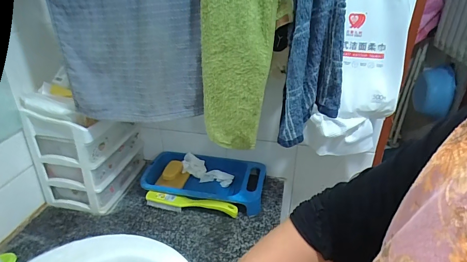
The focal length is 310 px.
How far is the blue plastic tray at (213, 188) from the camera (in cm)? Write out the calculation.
Edges: (142, 174), (262, 192)
Physical size across the line of sight ≈ 33.6 cm
Size in the image = √((262 − 142)² + (192 − 174)²) = 121 px
Distance = focal length × physical size / size in the image = 310 × 33.6 / 121 = 86.1 cm
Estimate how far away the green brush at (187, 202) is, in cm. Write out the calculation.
Edges: (145, 198), (238, 212)
Physical size across the line of sight ≈ 23.7 cm
Size in the image = √((238 − 145)² + (212 − 198)²) = 94 px
Distance = focal length × physical size / size in the image = 310 × 23.7 / 94 = 78.2 cm
